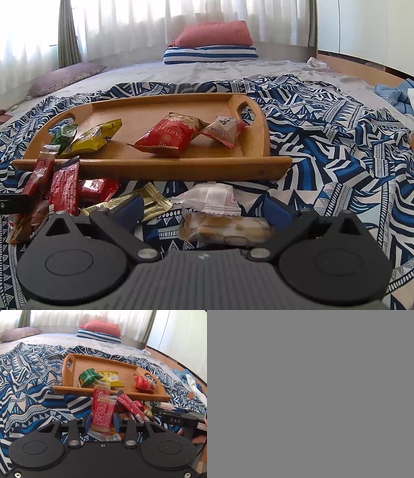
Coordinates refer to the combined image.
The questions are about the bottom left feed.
| measured depth of the wooden handled tray at x=80, y=388 | 18.8 cm |
| measured depth of the yellow barcoded packet at x=111, y=379 | 25.2 cm |
| measured depth of point x=116, y=406 | 19.5 cm |
| measured depth of point x=103, y=354 | 49.0 cm |
| measured depth of the green pouch at x=89, y=377 | 22.6 cm |
| measured depth of point x=113, y=336 | 120.3 cm |
